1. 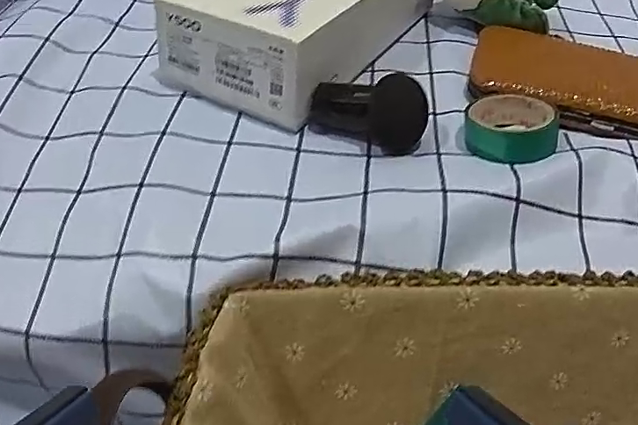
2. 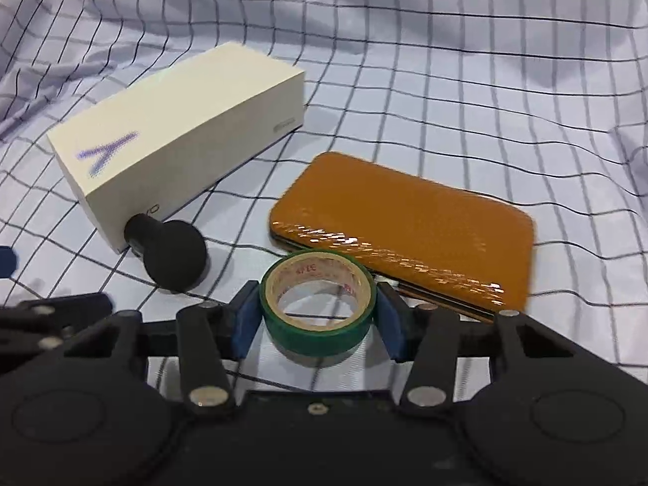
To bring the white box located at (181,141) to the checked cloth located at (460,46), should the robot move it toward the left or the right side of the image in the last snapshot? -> right
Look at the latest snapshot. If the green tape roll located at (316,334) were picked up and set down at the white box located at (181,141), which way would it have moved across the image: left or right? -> left
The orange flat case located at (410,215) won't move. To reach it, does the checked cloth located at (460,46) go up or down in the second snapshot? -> down
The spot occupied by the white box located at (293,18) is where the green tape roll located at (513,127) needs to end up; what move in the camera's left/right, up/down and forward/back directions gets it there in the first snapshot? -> left: 109 mm, up: 55 mm, forward: 9 mm
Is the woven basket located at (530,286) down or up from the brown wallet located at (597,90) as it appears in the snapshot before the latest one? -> down
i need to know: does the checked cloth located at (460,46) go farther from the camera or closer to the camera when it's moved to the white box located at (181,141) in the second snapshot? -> closer
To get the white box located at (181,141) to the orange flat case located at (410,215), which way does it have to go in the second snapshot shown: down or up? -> down
